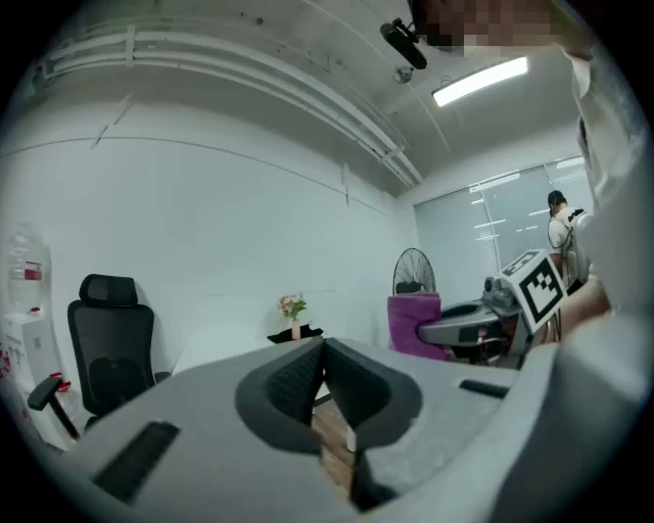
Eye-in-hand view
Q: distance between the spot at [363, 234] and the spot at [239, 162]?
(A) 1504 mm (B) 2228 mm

A

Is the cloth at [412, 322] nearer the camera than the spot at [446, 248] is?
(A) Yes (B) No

A

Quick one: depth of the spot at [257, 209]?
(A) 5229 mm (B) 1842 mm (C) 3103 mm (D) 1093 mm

D

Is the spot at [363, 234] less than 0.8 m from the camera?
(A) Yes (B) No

B

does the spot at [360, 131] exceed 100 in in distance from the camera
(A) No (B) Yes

A

